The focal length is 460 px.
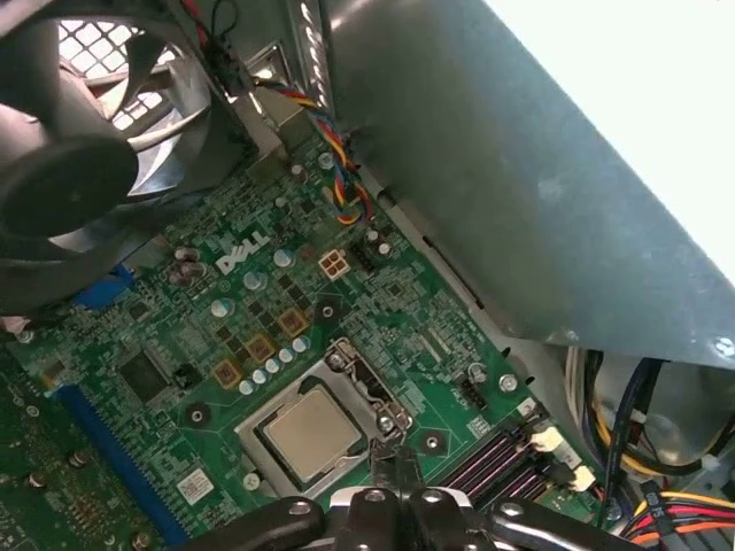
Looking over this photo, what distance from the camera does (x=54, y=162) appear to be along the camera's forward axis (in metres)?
0.099

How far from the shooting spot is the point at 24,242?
12.8 cm

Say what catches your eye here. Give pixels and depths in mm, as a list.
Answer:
- case fan (80, 149): 102 mm
- cpu (307, 434): 196 mm

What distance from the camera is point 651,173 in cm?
6.9

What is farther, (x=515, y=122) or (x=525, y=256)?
(x=525, y=256)

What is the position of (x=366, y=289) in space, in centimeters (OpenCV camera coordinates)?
(-0.1, 0.4, 20.8)

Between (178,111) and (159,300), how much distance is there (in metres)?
0.095

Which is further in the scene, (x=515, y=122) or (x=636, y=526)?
(x=636, y=526)

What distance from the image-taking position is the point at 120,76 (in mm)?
128

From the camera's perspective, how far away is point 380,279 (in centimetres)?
20.8

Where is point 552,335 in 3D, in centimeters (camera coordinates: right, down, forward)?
(6.5, 1.9, 15.8)

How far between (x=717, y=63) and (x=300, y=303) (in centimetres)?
16.6

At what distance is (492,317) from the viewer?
214mm

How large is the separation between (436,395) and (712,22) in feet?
0.539

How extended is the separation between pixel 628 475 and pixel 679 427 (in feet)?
0.146

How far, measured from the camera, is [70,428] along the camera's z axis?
0.184m

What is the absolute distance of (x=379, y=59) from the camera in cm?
12.2

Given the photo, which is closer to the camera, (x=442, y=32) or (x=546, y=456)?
(x=442, y=32)
